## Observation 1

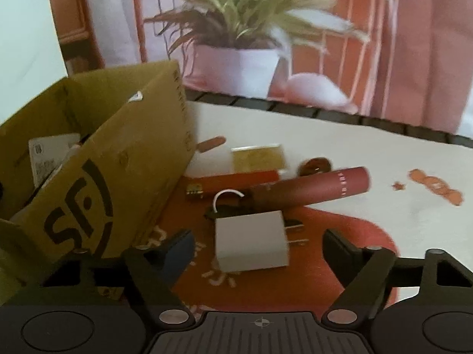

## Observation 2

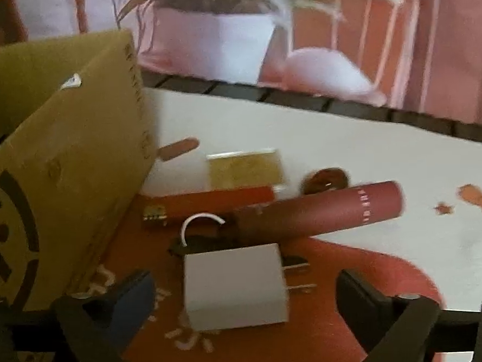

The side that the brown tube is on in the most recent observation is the right.
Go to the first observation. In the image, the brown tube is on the right.
